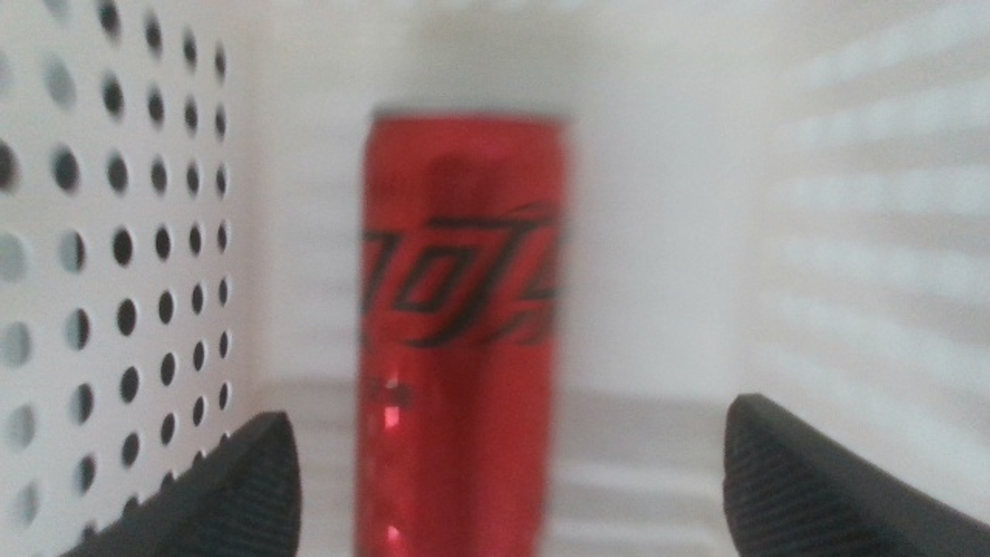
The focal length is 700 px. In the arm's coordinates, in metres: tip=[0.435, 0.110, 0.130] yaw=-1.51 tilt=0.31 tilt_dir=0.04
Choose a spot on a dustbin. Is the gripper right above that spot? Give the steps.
Dustbin: at (93, 232)
Where the gripper would land: (508, 355)
Gap right in the picture ≈ -0.088 m
Gap up in the picture ≈ 0.041 m
Picture right, in the arm's axes = (cos(yaw), sin(yaw)) = (cos(-1.51), sin(-1.51)) = (0.061, -0.998)
Picture up, in the arm's axes = (-sin(yaw), cos(yaw)) = (0.998, 0.061)
Move = gap right · picture right + gap up · picture up = -0.088 · (0.061, -0.998) + 0.041 · (0.998, 0.061) = (0.036, 0.090) m
Goal = tip + move = (0.435, 0.110) + (0.036, 0.090) = (0.471, 0.200) m
Distance to move = √(0.036² + 0.090²) = 0.097 m
Lined up (within 0.02 m)? 0.097 ≥ 0.02, so no
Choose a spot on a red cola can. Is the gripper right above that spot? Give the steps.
Red cola can: at (457, 334)
Where the gripper would land: (508, 355)
Gap right in the picture ≈ -0.014 m
Gap up in the picture ≈ 0.013 m
Picture right, in the arm's axes = (cos(yaw), sin(yaw)) = (cos(-1.51), sin(-1.51)) = (0.061, -0.998)
Picture up, in the arm's axes = (-sin(yaw), cos(yaw)) = (0.998, 0.061)
Move = gap right · picture right + gap up · picture up = -0.014 · (0.061, -0.998) + 0.013 · (0.998, 0.061) = (0.012, 0.015) m
Goal = tip + move = (0.435, 0.110) + (0.012, 0.015) = (0.447, 0.125) m
Distance to move = √(0.012² + 0.015²) = 0.019 m
Lined up (within 0.02 m)? 0.019 < 0.02, so yes
